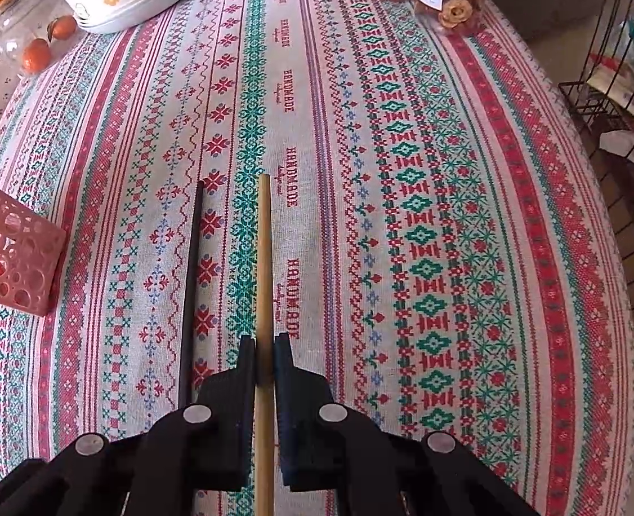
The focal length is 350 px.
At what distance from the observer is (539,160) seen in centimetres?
17.5

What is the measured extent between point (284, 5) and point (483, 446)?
35.2 centimetres

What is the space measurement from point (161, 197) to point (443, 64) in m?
0.216

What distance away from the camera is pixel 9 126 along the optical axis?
27.2 cm

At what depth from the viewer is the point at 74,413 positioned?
16.1cm

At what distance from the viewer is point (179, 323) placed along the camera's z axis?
0.174 meters

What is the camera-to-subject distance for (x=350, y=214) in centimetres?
18.2

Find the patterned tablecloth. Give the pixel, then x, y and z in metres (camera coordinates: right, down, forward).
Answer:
[440,170], at (0.070, -0.048, 0.182)

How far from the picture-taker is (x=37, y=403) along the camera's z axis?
0.165 m

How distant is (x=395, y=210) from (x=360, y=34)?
15.4cm

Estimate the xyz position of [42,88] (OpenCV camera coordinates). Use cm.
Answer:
(-32.0, -21.1, 28.2)

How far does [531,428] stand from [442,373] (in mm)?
58

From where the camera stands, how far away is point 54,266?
7.69 inches

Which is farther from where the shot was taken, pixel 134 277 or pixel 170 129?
pixel 170 129

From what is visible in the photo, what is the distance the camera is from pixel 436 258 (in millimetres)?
167

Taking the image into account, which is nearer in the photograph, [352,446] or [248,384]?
[352,446]

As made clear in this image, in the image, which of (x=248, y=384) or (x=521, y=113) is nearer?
(x=248, y=384)

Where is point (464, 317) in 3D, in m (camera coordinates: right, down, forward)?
(0.072, 0.028, 0.156)
